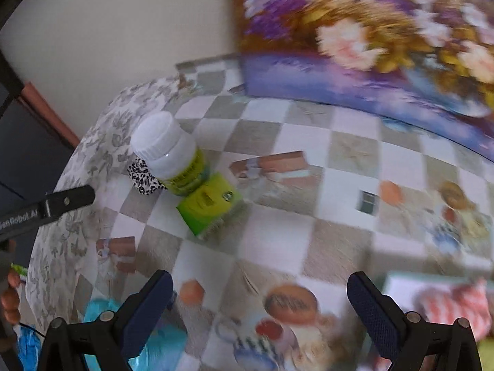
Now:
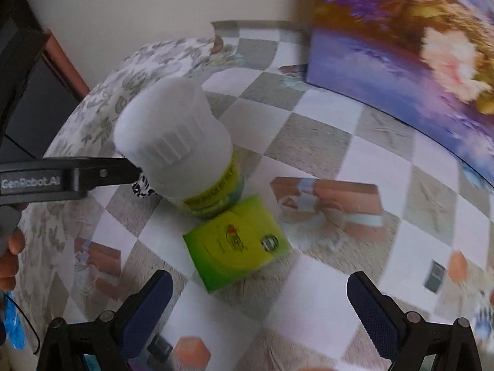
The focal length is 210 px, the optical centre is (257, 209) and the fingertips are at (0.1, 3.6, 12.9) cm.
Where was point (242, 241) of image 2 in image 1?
[212, 199]
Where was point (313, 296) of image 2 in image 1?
[267, 229]
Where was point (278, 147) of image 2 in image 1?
[232, 144]
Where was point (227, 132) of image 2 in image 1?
[191, 138]
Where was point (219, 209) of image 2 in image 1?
[196, 184]
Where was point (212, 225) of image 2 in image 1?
[193, 196]
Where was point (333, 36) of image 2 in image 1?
[257, 57]
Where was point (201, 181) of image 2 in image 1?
[180, 164]
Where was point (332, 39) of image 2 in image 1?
[257, 60]
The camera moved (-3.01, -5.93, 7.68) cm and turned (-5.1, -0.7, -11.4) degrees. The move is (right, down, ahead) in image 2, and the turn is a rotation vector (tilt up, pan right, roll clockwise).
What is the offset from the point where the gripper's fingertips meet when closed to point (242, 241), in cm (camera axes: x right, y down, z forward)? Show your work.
In image 1: (212, 199)
Lens distortion: small
Without the rotation = (212, 199) rotated by (5.1, 0.7, 11.4) degrees = (219, 172)
Shift in y = 172 - 241 = -69 px
Pixels from centre = 172 - 209 = -37 px
Depth = (focal length × move down - pixels from centre × move ahead) / shift = (210 × (-5.93) - (-37) × 7.68) / (-69) = (-1245.3 - (-284.16)) / (-69) = -961.14 / (-69) = 13.9 cm
Right of the camera = (x - centre x) × depth / focal length = (242 - 257) × 13.9 / 210 = -1.0 cm
Down from the camera = (y - centre y) × depth / focal length = (241 - 209) × 13.9 / 210 = 2.1 cm
From the fingertips = (right, down, depth) - fingertips = (-1.0, 2.1, 13.9) - (0.1, 3.6, 12.9) = (-1.1, -1.5, 1.0) cm
Would closing now pinch that exact spot? maybe
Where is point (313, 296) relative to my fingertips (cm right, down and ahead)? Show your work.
In image 1: (267, 229)
Lens distortion: too large to triangulate
Depth by eye ≈ 13.9 cm
Right of the camera ≈ 4.0 cm
Down from the camera ≈ 6.2 cm
From the fingertips = (right, down, depth) - fingertips = (4.0, 6.2, 13.9) - (0.1, 3.6, 12.9) = (3.9, 2.6, 1.0) cm
Would closing now pinch that exact spot? no
